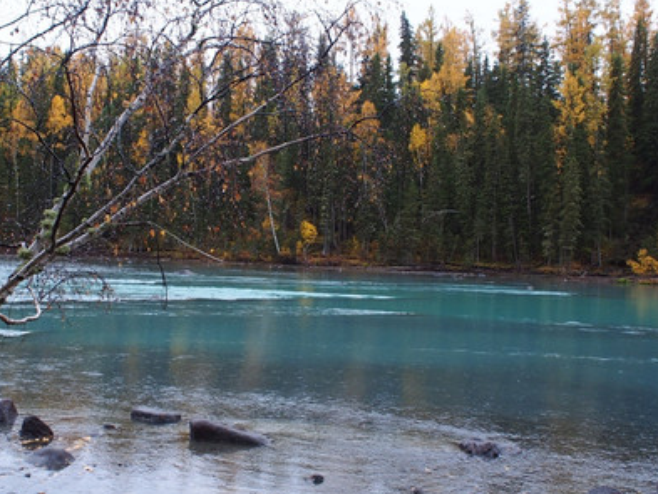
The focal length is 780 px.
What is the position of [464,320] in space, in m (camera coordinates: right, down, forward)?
(6.11, 3.34, 36.11)

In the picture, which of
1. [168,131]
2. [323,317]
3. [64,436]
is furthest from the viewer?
[323,317]

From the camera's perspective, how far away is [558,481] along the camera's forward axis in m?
12.3

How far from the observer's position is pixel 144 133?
18.5ft

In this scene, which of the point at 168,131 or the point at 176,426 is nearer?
the point at 168,131

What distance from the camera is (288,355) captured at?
23.5 m

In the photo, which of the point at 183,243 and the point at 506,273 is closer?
the point at 183,243

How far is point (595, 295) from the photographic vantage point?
5511cm

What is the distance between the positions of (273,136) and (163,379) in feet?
45.9

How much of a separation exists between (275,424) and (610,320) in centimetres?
2711

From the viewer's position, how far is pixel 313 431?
14.6 m

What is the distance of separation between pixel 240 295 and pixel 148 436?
2981 cm

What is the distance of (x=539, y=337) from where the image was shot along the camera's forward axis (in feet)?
100

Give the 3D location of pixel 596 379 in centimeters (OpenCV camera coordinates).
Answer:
(721, 357, 2184)

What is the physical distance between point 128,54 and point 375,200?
1.93 metres

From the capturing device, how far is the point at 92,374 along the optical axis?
62.4ft

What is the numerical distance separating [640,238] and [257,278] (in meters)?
43.0

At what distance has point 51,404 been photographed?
15552mm

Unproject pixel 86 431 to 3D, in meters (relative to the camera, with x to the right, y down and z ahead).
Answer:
(-4.28, 3.25, 13.51)

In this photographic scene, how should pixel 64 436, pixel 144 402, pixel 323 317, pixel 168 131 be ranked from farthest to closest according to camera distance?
pixel 323 317, pixel 144 402, pixel 64 436, pixel 168 131

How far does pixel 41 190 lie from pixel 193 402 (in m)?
11.4

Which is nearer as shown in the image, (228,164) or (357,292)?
(228,164)

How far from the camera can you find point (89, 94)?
522 cm
